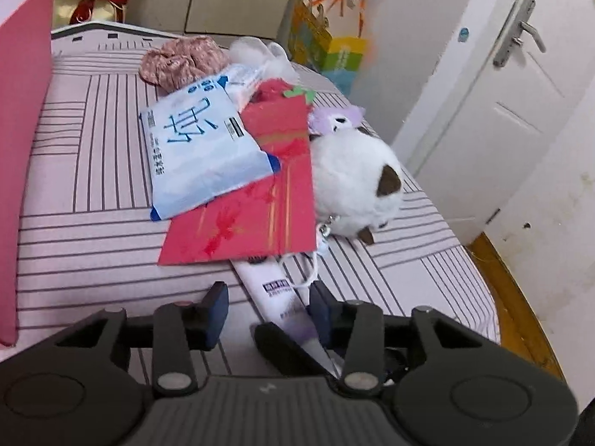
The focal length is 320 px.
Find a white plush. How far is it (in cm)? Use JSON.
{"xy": [348, 158], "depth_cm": 18.9}
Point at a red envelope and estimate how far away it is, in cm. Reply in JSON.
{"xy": [266, 218], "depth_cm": 17.7}
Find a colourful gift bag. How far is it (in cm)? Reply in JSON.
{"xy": [327, 41], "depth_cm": 63.5}
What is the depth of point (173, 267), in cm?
17.5
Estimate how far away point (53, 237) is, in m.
0.160
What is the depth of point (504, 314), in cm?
120.4
